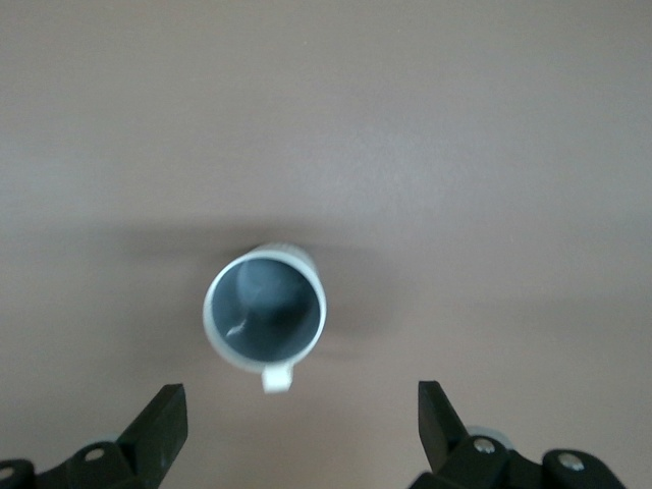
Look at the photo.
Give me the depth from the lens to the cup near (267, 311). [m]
0.359m
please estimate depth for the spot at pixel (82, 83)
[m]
0.337m
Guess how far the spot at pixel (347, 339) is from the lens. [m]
0.369m
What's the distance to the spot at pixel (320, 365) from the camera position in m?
0.371m
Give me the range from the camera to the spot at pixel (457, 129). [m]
0.349m
